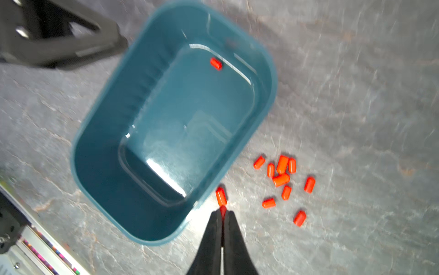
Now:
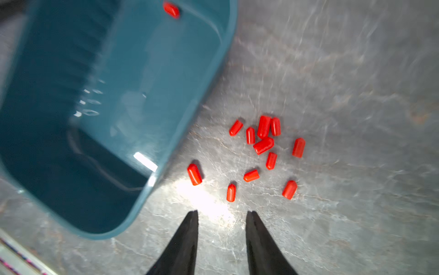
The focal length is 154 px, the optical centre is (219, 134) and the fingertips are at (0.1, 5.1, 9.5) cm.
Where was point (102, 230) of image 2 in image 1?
[151, 239]
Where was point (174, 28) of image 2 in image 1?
[216, 78]
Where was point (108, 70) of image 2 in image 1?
[158, 103]
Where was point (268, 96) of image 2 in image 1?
[287, 139]
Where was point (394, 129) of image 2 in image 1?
[387, 178]
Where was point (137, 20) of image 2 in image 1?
[186, 67]
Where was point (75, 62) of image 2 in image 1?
[136, 96]
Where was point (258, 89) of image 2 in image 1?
[279, 132]
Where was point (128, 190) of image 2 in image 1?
[166, 205]
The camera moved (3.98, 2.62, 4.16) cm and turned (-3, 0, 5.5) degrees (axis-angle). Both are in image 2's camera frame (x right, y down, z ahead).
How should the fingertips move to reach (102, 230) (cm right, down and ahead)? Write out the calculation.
In image 1: (151, 239)
Lens distortion: small
With the camera's turn undone = (151, 239) rotated by (3, 0, -5.5) degrees = (163, 233)
Parallax in x = 163 - 102 = 61 px
Pixels from centre = 163 - 219 = -56 px
Depth = (focal length * move right - pixels from centre * move ahead) / parallax = (154 * 3.98 - (-56) * 4.16) / 61 = (612.92 - (-232.96)) / 61 = 845.88 / 61 = 13.9 cm
Right of the camera: about -10.7 cm
Down from the camera: about 8.1 cm
Offset = (right, down, depth) - fingertips = (-10.7, 8.1, 13.9) - (0.1, 5.1, 9.5) = (-10.8, 3.0, 4.4) cm
Between the fingers? no
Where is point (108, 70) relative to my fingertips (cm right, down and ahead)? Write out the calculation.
In image 1: (158, 103)
Lens distortion: small
With the camera's turn undone = (158, 103) rotated by (3, 0, -5.5) degrees = (154, 101)
Parallax in x = 154 - 108 = 46 px
Pixels from centre = 154 - 219 = -65 px
Depth = (focal length * move right - pixels from centre * move ahead) / parallax = (154 * 3.98 - (-65) * 4.16) / 46 = (612.92 - (-270.4)) / 46 = 883.32 / 46 = 19.2 cm
Right of the camera: about -13.9 cm
Down from the camera: about -7.5 cm
Offset = (right, down, depth) - fingertips = (-13.9, -7.5, 19.2) - (0.1, 5.1, 9.5) = (-14.0, -12.6, 9.7) cm
Between the fingers? no
